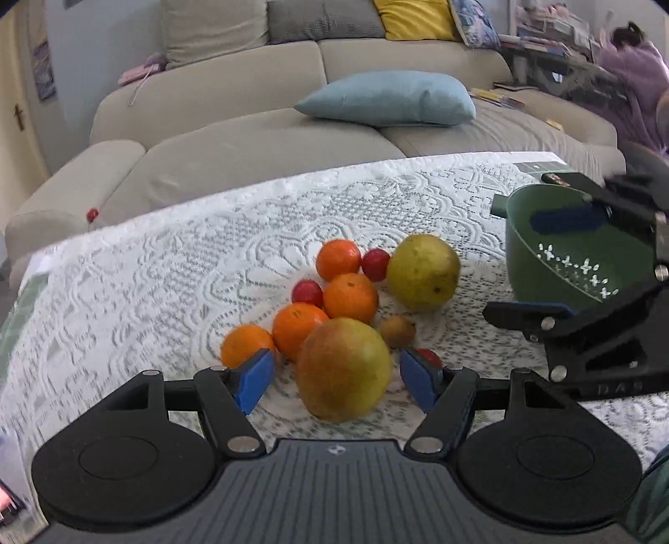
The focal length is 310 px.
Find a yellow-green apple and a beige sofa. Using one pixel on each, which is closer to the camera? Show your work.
Yellow-green apple: at (423, 271), depth ≈ 23.7 cm
Beige sofa: at (251, 138), depth ≈ 68.0 cm
Depths: 23.7 < 68.0
Closer to the camera: yellow-green apple
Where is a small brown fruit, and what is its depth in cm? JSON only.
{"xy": [398, 332], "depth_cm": 23.5}
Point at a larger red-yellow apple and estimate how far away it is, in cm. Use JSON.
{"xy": [344, 368], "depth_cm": 17.7}
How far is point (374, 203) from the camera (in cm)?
42.3
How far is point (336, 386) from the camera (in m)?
0.175
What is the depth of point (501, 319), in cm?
15.6
